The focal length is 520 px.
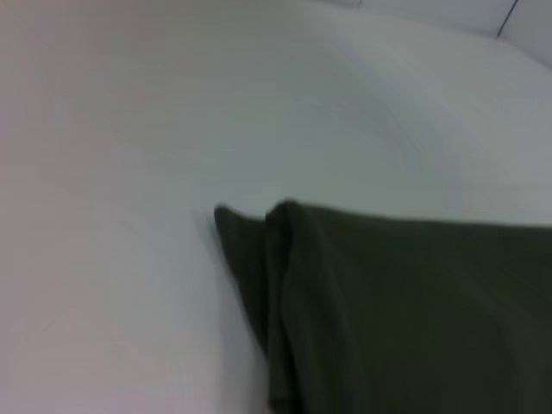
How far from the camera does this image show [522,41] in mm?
1158

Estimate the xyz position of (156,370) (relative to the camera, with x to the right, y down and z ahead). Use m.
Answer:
(-0.055, 0.078, 0.258)

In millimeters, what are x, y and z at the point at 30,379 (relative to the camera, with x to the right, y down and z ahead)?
(-106, 75, 235)

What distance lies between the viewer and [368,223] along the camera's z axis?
41.8 centimetres

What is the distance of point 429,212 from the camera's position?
1.530 ft

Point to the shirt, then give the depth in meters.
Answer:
(388, 310), 0.342 meters

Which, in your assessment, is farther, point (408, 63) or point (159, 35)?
point (408, 63)

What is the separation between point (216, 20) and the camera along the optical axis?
73.0 centimetres

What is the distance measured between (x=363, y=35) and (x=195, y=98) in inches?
18.65

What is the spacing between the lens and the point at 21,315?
0.854ft

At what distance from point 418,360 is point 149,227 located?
186mm

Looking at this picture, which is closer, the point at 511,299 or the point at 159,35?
the point at 511,299

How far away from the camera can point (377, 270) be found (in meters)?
0.373

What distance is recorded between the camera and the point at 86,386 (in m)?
0.240

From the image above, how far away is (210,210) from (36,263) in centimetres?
12.4

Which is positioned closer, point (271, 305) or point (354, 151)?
point (271, 305)

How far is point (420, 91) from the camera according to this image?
0.737m

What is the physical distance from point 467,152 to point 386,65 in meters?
0.245
